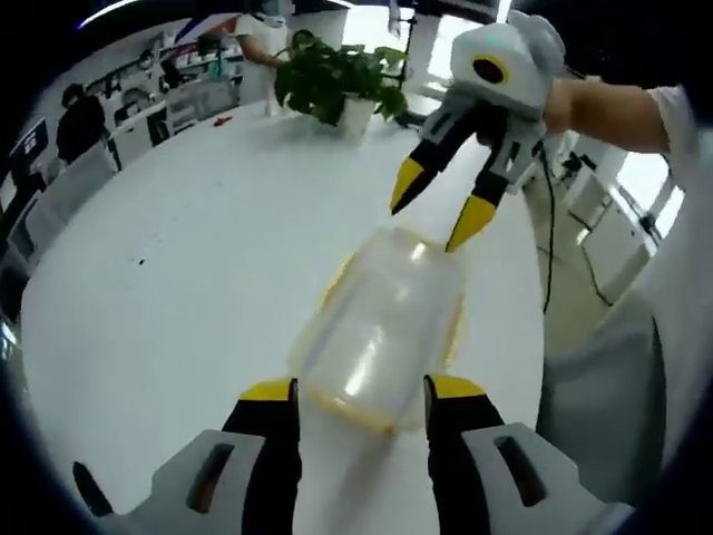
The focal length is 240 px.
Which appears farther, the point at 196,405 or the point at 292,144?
the point at 292,144

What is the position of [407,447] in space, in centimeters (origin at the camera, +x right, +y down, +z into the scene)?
(4.2, 16.6, 17.2)

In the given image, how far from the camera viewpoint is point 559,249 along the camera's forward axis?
1789mm

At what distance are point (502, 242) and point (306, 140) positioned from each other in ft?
1.672

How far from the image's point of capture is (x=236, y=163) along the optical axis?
1.433 feet

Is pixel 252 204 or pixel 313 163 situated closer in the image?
pixel 252 204

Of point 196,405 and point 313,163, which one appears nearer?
point 196,405

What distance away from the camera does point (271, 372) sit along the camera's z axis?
20.3 centimetres

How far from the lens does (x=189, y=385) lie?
0.174 m

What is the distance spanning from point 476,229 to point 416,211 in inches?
9.64

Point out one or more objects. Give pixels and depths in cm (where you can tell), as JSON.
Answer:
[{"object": "clear plastic container", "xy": [384, 323]}, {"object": "white table", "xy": [189, 279], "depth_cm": 25.0}, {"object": "potted plant", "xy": [340, 78], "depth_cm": 42.1}]

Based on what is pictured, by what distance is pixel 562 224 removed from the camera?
6.992 ft

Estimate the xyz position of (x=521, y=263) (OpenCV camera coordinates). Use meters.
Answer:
(0.281, -0.010, 0.349)

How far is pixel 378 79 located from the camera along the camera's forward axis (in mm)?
461

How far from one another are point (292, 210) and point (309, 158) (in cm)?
18.6

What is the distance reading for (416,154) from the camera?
0.595 ft

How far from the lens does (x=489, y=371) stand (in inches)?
8.94

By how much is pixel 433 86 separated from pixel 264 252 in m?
4.665
